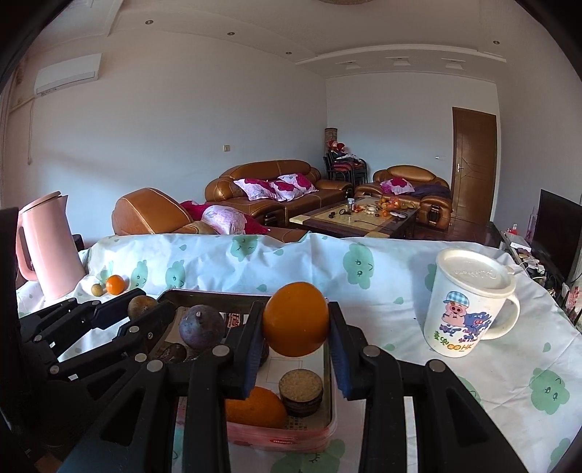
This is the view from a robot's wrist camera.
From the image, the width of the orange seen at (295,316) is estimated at 3.1 cm.
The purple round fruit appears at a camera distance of 19.8 cm.
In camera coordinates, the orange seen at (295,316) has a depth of 10.0 cm.
